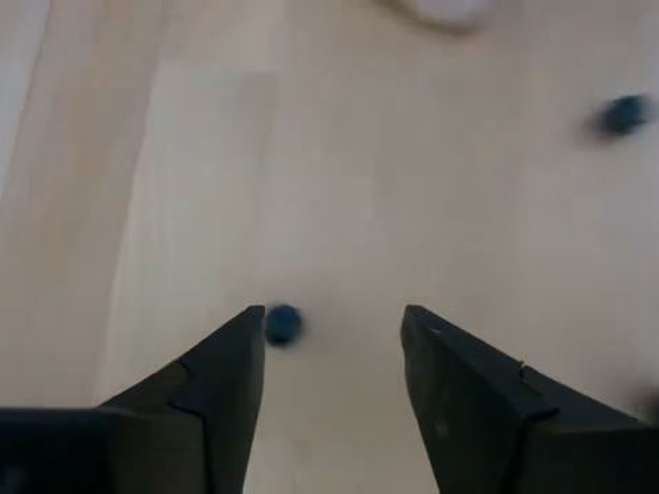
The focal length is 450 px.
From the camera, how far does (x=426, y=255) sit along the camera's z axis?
0.16 meters

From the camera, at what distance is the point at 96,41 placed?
17.0 centimetres

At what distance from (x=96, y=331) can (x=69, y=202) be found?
49 millimetres

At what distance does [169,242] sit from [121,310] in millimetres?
30

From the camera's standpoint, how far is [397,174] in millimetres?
169

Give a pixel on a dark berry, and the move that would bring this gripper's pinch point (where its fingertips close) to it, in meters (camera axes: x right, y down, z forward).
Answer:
(283, 325), offset (-0.017, 0.007, 0.044)

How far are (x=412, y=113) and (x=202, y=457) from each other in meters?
0.15

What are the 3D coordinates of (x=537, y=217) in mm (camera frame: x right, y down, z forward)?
(76, -11, 170)

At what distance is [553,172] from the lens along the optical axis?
17.4 cm

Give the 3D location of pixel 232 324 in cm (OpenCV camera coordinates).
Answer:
(-2.1, 1.6, 9.3)

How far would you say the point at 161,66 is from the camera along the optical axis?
170 mm

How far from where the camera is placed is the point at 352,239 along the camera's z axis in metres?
0.16

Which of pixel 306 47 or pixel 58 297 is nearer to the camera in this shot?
pixel 58 297

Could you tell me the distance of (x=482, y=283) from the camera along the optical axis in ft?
0.54

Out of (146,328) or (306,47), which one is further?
(306,47)

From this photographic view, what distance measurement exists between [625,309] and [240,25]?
7.06 inches

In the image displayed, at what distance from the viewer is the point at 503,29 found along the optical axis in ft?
0.60
